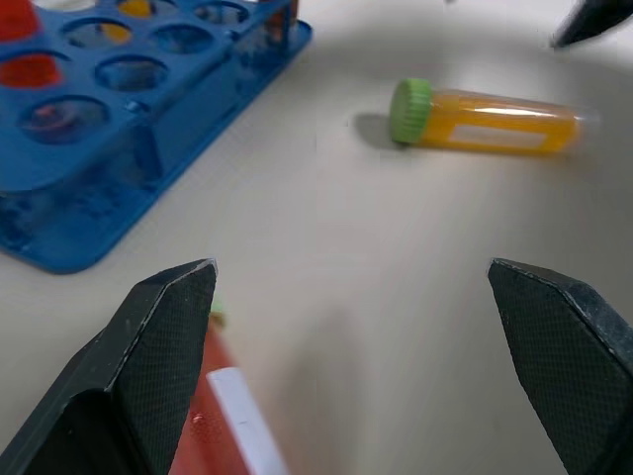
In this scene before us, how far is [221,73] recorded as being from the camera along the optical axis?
0.189 m

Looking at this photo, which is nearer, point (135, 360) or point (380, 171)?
point (135, 360)

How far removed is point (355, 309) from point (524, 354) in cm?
7.1

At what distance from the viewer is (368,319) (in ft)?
0.479

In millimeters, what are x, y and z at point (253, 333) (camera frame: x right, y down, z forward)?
(-22, 34, 138)

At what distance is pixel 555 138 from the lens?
216 millimetres

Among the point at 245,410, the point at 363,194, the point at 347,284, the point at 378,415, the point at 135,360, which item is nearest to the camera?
the point at 135,360

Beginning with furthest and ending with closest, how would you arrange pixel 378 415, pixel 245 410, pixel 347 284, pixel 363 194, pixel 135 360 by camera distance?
pixel 363 194 > pixel 347 284 > pixel 378 415 > pixel 245 410 > pixel 135 360

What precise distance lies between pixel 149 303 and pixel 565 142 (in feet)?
0.778

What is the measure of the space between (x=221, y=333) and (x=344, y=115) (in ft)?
0.488

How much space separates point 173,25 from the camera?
0.185 meters

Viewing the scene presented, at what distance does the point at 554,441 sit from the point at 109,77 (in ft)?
0.616

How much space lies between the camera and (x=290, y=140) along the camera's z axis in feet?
0.686

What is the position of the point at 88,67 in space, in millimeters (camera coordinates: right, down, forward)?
(-91, -68, 155)

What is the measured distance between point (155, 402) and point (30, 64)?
0.532 feet

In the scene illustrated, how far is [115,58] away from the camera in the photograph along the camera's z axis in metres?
0.163

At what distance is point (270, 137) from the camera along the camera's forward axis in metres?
0.210

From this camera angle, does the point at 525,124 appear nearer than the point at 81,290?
No

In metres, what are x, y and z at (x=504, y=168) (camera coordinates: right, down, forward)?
(0.104, -0.038, 0.213)

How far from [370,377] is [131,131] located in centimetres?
12.5

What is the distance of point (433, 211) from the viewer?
0.611 ft

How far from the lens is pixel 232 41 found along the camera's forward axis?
18.8 centimetres

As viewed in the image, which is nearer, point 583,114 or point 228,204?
point 228,204
